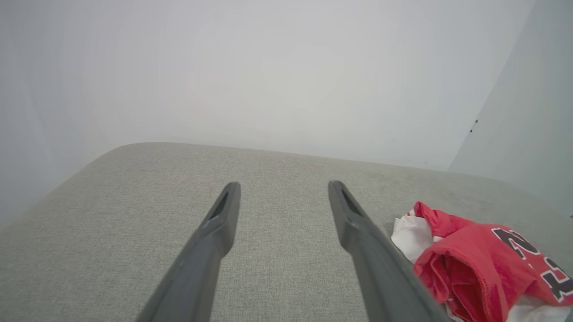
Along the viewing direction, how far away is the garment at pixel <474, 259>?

198 millimetres

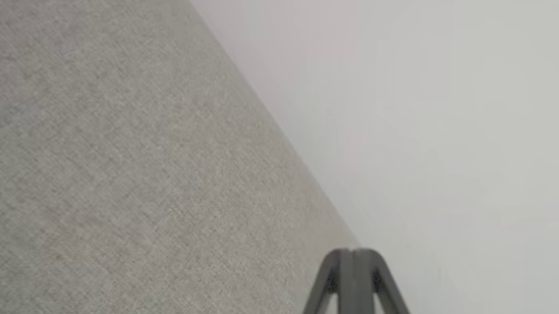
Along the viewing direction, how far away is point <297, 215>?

385 millimetres

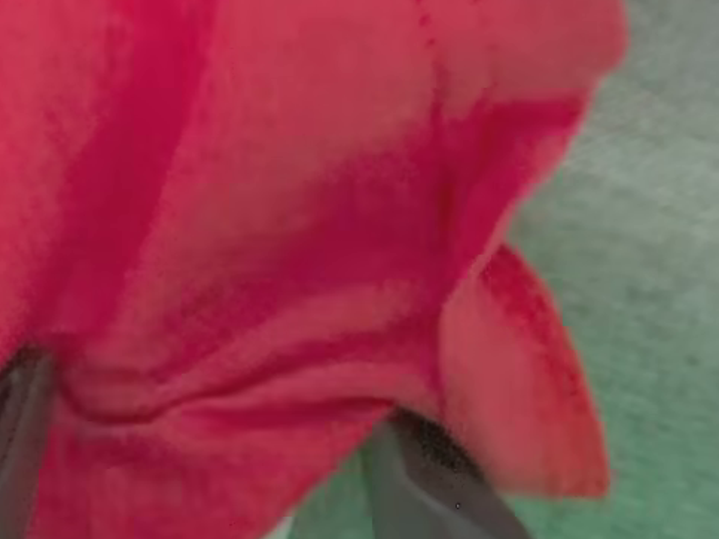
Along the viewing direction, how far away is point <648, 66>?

90 millimetres

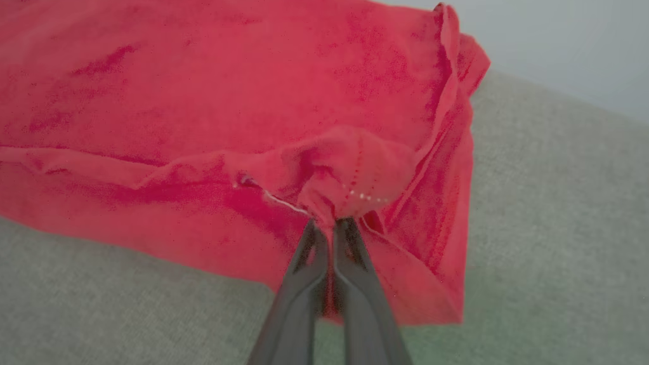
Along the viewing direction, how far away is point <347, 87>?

185 millimetres

